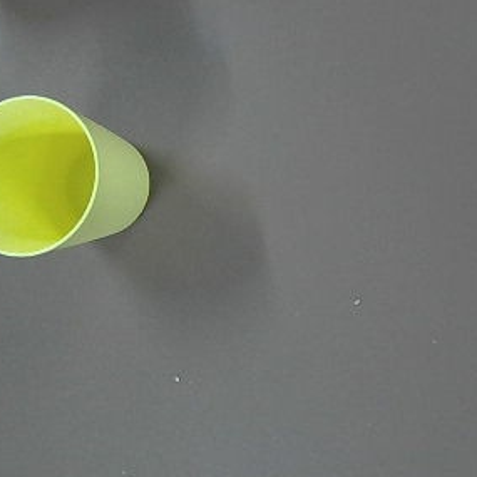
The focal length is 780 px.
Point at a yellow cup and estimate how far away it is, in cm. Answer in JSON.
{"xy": [42, 174], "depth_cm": 42.5}
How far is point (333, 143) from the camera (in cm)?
42.7
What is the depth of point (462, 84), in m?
0.419
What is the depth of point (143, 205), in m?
0.440
